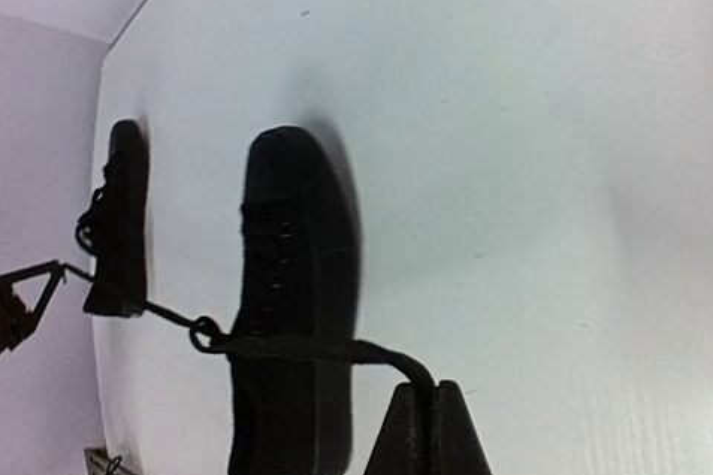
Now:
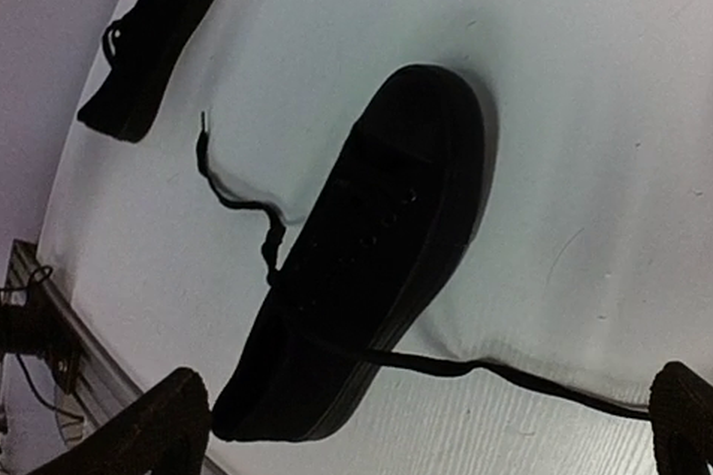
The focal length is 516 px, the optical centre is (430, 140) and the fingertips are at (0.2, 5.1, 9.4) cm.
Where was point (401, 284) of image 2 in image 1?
[313, 303]
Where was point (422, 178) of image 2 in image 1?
[288, 210]
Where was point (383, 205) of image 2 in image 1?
[275, 248]
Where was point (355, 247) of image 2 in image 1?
[272, 292]
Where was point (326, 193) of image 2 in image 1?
[244, 265]
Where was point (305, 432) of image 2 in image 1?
out of view
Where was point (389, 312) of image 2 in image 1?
[315, 331]
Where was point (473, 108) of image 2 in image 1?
[306, 138]
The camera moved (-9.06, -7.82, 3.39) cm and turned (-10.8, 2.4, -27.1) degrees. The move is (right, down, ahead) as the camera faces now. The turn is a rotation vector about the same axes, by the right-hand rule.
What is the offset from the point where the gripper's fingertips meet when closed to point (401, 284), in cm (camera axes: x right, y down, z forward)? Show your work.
In image 1: (313, 303)
Lens distortion: small
With the camera's turn undone = (313, 303) rotated by (10.8, -2.4, 27.1) degrees = (256, 132)
Shift in y = 132 - 284 = -152 px
Pixels from centre = 132 - 140 = -8 px
Depth = (focal length * move down - pixels from centre * move ahead) / shift = (516 * (-7.82) - (-8) * 3.39) / (-152) = (-4035.12 - (-27.12)) / (-152) = -4008 / (-152) = 26.4 cm
Right of the camera: about -1.5 cm
Down from the camera: about 7.6 cm
Offset = (right, down, depth) - fingertips = (-1.5, 7.6, 26.4) - (0.2, 5.1, 9.4) = (-1.7, 2.5, 17.0) cm
Between the fingers? no
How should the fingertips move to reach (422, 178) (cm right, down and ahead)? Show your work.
In image 1: (288, 210)
Lens distortion: small
With the camera's turn undone = (288, 210) rotated by (10.8, -2.4, 27.1) degrees = (271, 37)
Shift in x = 271 - 422 = -151 px
Pixels from centre = 271 - 430 = -159 px
Depth = (focal length * move right - pixels from centre * move ahead) / shift = (516 * (-9.06) - (-159) * 3.39) / (-151) = (-4674.96 - (-539.01)) / (-151) = -4135.95 / (-151) = 27.4 cm
Right of the camera = (x - centre x) * depth / focal length = (422 - 430) * 27.4 / 516 = -0.4 cm
Down from the camera = (y - centre y) * depth / focal length = (178 - 140) * 27.4 / 516 = 2.0 cm
Offset = (right, down, depth) - fingertips = (-0.4, 2.0, 27.4) - (0.2, 5.1, 9.4) = (-0.6, -3.1, 18.0) cm
Between the fingers? no
